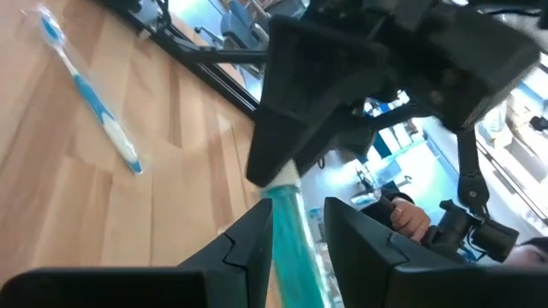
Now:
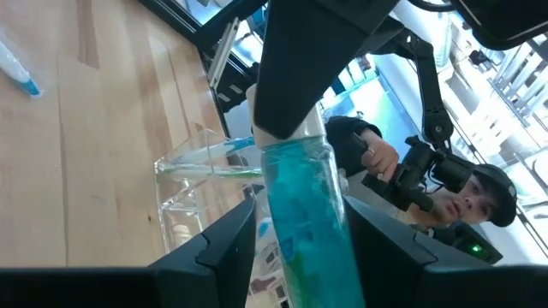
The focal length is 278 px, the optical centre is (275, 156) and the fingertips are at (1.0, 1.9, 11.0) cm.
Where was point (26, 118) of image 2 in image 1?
[132, 192]
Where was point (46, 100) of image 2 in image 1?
[145, 176]
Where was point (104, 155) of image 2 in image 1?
[179, 223]
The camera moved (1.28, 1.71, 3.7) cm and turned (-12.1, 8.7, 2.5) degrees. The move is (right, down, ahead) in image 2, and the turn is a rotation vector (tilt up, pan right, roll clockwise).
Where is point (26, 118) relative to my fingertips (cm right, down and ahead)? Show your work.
Same point in image 1: (132, 192)
Lens distortion: small
With the camera's turn undone = (132, 192) rotated by (12.1, -8.7, -2.5) degrees = (76, 141)
Parallax in x = 76 - 26 = 50 px
Pixels from centre = 76 - 275 = -199 px
Depth = (focal length · move right - pixels from centre · move ahead) / parallax = (278 · 1.28 - (-199) · 3.7) / 50 = (355.84 - (-736.3)) / 50 = 1092.14 / 50 = 21.8 cm
Right of the camera ≈ -19.8 cm
Down from the camera ≈ -3.0 cm
From the fingertips = (right, down, depth) - fingertips = (-19.8, -3.0, 21.8) - (1.0, 1.9, 11.0) = (-20.8, -4.9, 10.8) cm
Between the fingers? no
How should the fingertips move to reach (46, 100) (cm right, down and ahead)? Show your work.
Same point in image 1: (145, 176)
Lens distortion: small
With the camera's turn undone = (145, 176) rotated by (12.1, -8.7, -2.5) degrees = (88, 123)
Parallax in x = 88 - 46 = 42 px
Pixels from centre = 88 - 275 = -187 px
Depth = (focal length · move right - pixels from centre · move ahead) / parallax = (278 · 1.28 - (-187) · 3.7) / 42 = (355.84 - (-691.9)) / 42 = 1047.74 / 42 = 24.9 cm
Right of the camera ≈ -20.8 cm
Down from the camera ≈ -5.1 cm
From the fingertips = (right, down, depth) - fingertips = (-20.8, -5.1, 24.9) - (1.0, 1.9, 11.0) = (-21.8, -7.0, 13.9) cm
Between the fingers? no
